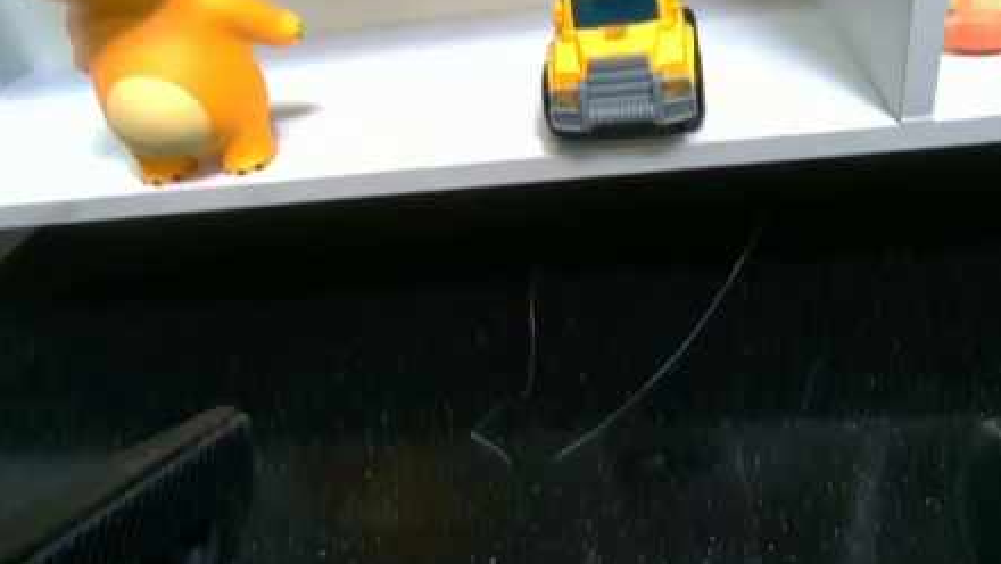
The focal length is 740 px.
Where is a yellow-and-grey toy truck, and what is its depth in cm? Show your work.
Location: (622, 32)
Edge pixels: (555, 29), (695, 22)
Size in the image = sqrt((695 - 555)^2 + (29 - 22)^2) = 140 px
Physical size ≈ 5.5 cm
Depth = focal length * physical size / size in the image = 740 * 5.5 / 140 = 29.1 cm
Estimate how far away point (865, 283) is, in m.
0.35
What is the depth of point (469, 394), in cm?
32.7
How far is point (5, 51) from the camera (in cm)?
49.5
